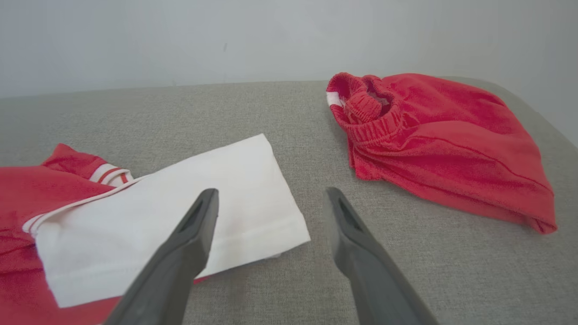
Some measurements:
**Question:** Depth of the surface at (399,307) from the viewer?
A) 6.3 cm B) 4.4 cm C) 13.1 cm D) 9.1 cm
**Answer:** A)

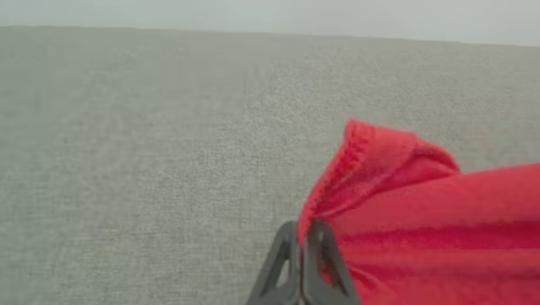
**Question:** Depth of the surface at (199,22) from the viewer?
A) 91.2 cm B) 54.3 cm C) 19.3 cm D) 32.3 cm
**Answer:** B)

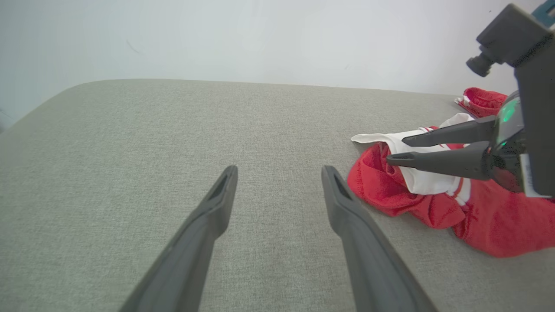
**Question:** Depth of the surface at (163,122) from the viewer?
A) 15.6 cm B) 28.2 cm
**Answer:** B)

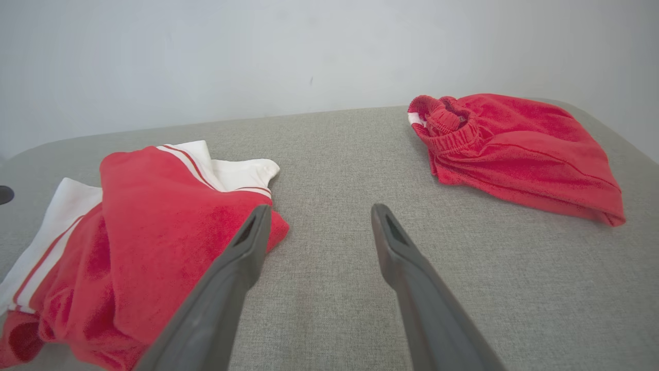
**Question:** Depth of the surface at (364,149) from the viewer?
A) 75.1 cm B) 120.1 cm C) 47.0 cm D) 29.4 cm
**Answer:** D)

